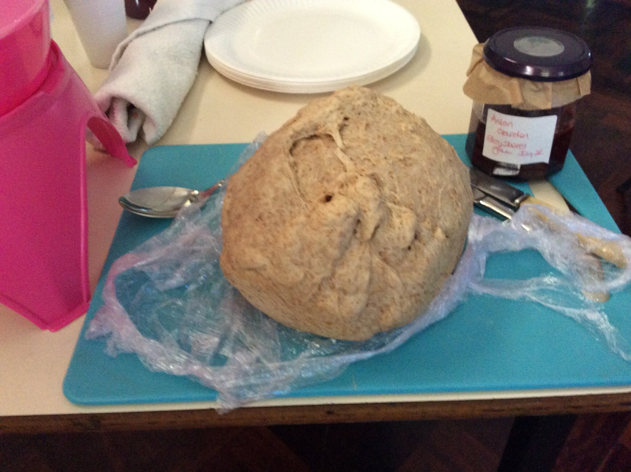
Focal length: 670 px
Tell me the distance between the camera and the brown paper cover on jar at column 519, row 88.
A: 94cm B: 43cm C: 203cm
B
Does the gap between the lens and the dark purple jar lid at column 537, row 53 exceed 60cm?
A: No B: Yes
A
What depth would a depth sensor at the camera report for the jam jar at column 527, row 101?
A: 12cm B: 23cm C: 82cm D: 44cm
D
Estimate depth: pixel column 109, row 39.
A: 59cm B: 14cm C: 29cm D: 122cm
A
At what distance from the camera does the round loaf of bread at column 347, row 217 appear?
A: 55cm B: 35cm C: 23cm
B
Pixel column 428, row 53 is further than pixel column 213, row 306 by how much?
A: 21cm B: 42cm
A
